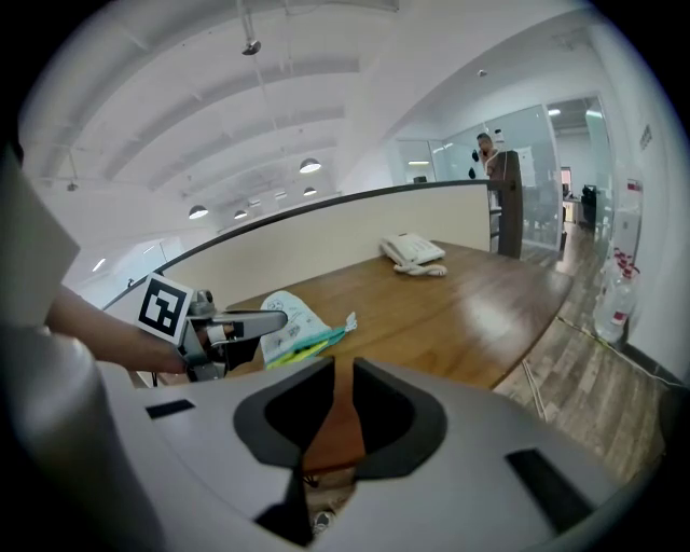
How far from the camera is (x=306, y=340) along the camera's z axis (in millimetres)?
267

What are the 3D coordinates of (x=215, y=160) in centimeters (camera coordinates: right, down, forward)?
(-313.7, -274.3, 268.9)

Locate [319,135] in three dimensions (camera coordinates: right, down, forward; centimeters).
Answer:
(-71.1, -353.4, 328.3)

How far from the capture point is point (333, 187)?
183.62 inches

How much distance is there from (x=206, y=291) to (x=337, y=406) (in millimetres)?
240

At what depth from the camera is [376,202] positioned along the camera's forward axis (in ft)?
2.067

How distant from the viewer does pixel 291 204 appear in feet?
14.961

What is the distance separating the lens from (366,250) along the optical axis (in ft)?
2.232

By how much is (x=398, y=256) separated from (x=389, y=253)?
0.228 feet

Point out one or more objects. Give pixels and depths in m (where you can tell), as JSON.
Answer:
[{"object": "pouch", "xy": [304, 322]}, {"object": "yellow-green strip", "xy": [313, 349], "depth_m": 0.262}]

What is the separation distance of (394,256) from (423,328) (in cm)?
33.8

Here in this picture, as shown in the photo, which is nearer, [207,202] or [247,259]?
[247,259]

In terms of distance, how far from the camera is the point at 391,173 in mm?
3097

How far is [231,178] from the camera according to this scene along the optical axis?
348.3 centimetres

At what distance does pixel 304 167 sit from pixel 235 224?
2847 mm

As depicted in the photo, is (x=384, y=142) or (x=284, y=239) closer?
(x=284, y=239)

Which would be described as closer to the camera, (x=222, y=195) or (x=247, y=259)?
(x=247, y=259)

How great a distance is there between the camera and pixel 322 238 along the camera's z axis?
62.4 centimetres
